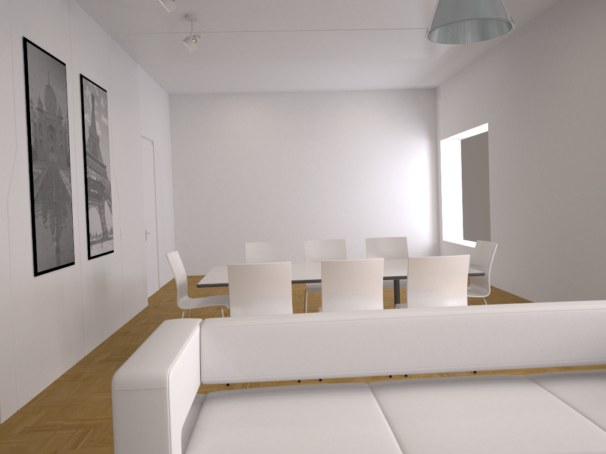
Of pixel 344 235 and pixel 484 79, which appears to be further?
pixel 344 235

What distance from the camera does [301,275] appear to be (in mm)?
4700

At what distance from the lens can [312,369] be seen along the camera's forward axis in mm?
2329

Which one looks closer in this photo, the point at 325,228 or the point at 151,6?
the point at 151,6

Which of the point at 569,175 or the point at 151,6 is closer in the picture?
the point at 151,6

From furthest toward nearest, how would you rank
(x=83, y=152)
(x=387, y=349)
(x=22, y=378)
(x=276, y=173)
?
(x=276, y=173)
(x=83, y=152)
(x=22, y=378)
(x=387, y=349)

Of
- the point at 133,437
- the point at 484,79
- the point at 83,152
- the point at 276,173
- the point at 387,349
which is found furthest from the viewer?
the point at 276,173

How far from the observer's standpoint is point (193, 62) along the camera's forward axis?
7.24 meters

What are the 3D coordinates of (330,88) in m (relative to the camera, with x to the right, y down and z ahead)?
(0.52, -2.64, 10.10)

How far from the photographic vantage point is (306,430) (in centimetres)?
199

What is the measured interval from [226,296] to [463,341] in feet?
10.2

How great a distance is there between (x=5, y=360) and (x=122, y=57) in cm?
419

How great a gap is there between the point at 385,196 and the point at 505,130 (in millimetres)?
3438

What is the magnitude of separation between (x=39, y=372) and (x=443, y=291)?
3.12 metres

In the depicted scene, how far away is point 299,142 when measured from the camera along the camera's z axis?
407 inches

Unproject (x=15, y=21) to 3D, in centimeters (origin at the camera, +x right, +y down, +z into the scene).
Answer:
(-206, -148, 380)

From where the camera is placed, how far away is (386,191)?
412 inches

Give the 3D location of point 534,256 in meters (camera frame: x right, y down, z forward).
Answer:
(2.89, 0.36, 6.66)

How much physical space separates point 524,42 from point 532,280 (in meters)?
3.01

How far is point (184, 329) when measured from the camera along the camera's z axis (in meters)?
2.24

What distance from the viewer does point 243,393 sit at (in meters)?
2.42

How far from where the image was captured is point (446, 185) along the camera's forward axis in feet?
33.8

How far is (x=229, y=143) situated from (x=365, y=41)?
4.37 meters
